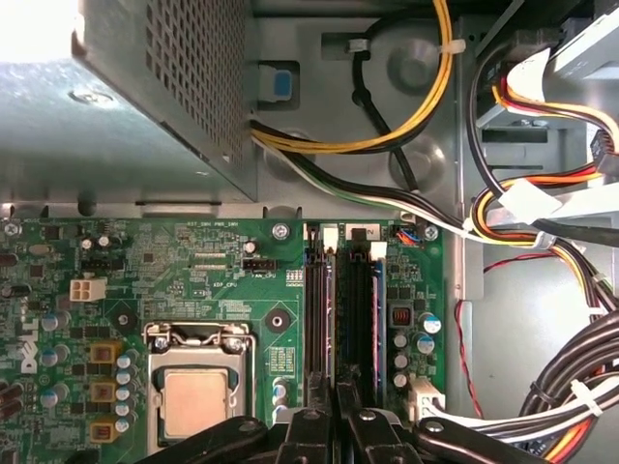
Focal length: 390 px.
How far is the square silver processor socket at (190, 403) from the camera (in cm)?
18.0
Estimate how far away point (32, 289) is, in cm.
18.6
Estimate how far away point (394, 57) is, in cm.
19.9
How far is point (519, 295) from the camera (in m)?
0.198
